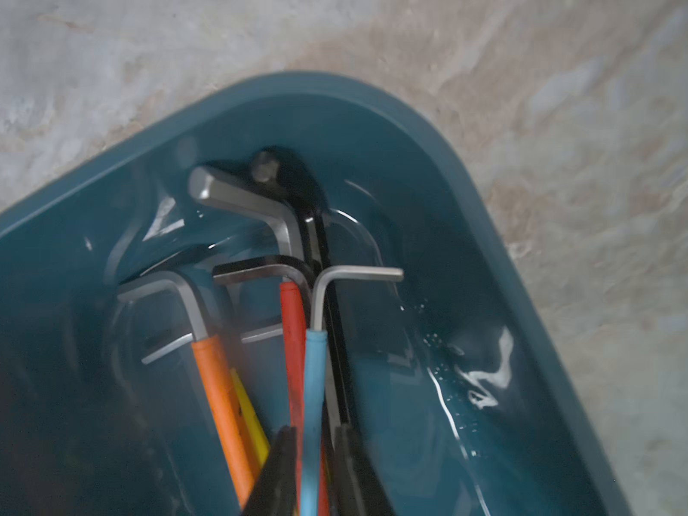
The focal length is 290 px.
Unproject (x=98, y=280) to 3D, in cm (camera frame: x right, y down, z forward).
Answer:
(-10.1, 0.9, 11.0)

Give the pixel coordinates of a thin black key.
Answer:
[319,232]

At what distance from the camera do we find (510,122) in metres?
0.149

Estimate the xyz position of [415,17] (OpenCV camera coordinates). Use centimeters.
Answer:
(3.4, -11.0, 15.1)

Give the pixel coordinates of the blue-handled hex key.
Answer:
(313,379)

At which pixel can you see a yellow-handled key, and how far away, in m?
(247, 406), 0.131 m

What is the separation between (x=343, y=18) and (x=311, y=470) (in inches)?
7.36

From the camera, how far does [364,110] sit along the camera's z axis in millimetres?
75

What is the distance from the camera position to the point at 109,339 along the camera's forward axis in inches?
4.85

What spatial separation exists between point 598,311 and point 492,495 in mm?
92

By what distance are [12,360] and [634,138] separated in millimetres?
268

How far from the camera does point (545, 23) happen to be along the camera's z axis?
0.501ft

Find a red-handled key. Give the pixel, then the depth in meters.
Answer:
(291, 320), 0.117 meters

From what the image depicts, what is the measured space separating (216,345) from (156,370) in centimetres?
4.4

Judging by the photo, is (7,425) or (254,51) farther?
(254,51)

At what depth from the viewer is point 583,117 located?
150mm

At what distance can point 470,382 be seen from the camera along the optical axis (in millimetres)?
123

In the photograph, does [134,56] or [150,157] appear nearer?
[150,157]

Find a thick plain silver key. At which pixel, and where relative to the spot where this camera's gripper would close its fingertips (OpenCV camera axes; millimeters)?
(245, 198), offset (-24, -72, 0)

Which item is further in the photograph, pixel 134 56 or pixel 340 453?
pixel 134 56

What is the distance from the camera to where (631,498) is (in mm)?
142

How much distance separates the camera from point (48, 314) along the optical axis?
9.6 centimetres

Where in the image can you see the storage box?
[360, 90]
